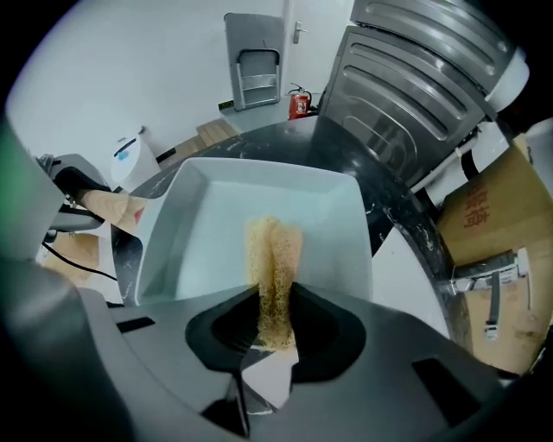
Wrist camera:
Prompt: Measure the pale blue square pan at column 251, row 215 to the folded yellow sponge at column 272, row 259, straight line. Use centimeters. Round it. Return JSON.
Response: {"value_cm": 7}

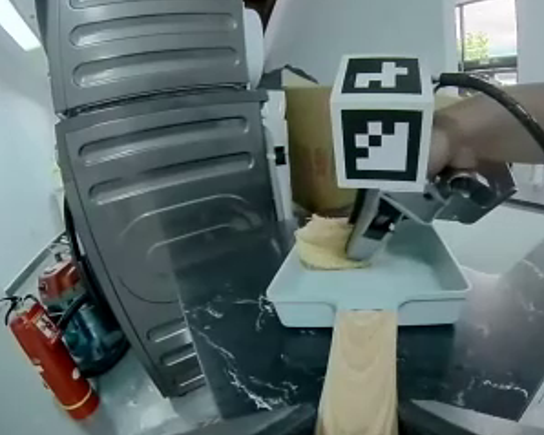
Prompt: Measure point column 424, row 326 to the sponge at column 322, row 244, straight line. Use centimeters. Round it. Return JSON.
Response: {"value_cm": 15}

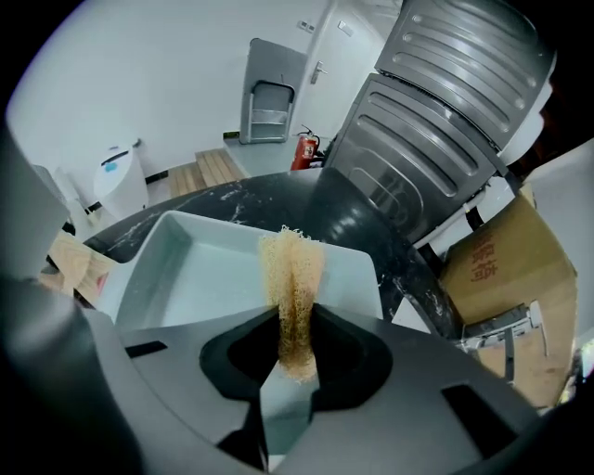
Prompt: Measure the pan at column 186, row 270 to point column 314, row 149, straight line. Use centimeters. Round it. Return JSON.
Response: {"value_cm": 99}

